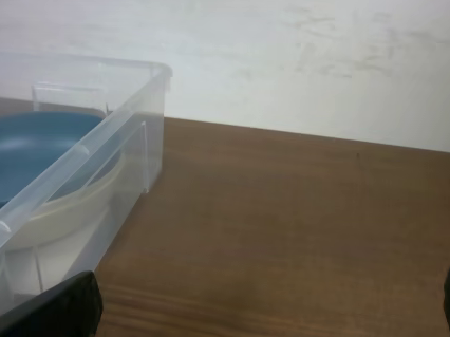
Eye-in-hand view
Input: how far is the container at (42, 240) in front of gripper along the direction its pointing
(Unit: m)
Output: 0.128
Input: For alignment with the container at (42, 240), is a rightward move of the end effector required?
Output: No.
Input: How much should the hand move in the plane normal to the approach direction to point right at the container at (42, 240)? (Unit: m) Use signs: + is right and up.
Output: (-0.161, -0.081)
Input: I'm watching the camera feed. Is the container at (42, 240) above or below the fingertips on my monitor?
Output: Above.
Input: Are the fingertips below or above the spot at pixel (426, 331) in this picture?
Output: Above.
